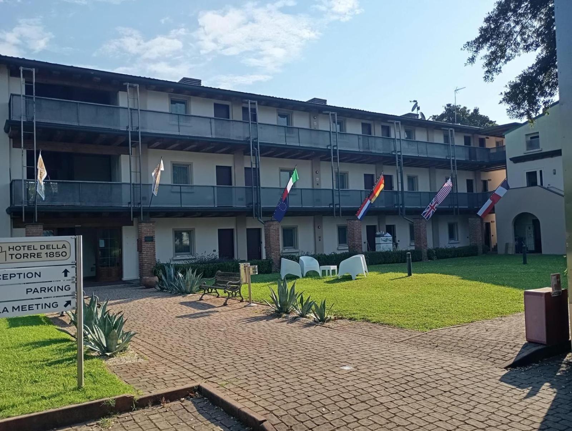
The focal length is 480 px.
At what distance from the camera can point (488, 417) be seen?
15.9 ft

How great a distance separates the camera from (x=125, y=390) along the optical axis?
5.74 metres

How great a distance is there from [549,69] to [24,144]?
19.6m

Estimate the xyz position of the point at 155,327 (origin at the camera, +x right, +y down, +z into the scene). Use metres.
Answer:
(-2.80, 2.40, 10.28)

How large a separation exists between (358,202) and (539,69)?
51.2 ft

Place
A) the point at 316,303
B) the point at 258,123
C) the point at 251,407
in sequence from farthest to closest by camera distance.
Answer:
the point at 258,123 → the point at 316,303 → the point at 251,407

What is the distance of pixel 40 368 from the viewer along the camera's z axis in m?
6.82

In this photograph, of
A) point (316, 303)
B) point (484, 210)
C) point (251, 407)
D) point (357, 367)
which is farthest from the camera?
point (484, 210)

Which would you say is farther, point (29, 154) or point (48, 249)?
point (29, 154)

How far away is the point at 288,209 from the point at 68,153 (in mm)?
11286

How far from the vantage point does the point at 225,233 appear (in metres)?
26.0

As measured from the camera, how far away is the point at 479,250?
111 ft

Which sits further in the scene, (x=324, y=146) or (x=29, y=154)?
(x=324, y=146)

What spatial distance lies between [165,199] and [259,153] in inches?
235

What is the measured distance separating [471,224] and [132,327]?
96.0 ft

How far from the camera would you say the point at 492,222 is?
127 feet

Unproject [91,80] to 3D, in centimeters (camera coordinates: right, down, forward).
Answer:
(-867, -604, 2136)

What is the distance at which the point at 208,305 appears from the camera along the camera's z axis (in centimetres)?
1325

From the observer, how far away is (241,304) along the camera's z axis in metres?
13.1

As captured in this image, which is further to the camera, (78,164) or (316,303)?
(78,164)

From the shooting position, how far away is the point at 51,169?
71.7ft

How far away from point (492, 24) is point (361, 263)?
9.58 m

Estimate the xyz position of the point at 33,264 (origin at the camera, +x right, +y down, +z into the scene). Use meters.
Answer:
(-3.07, 0.60, 5.82)
